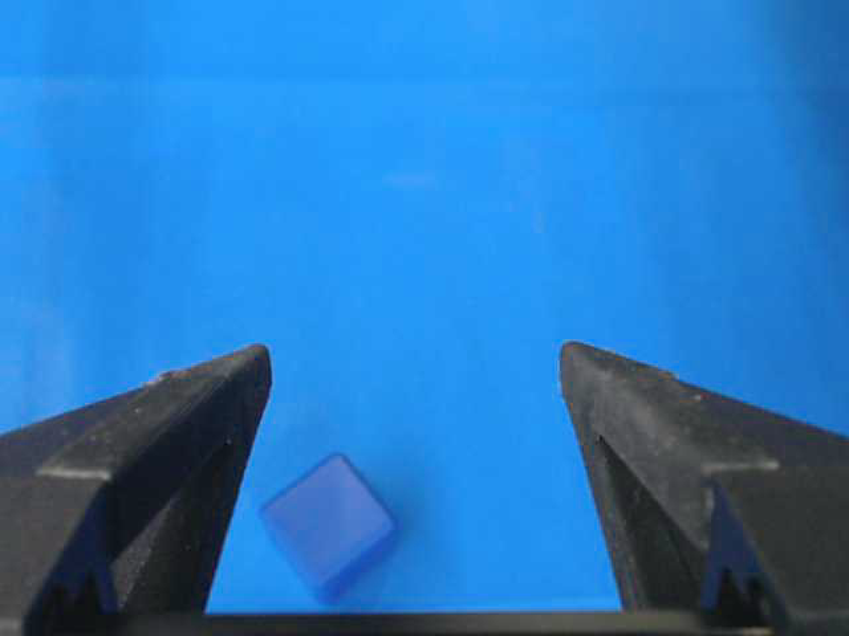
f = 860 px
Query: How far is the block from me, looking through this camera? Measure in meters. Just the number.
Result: 0.327
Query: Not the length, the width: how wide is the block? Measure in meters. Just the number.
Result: 0.040
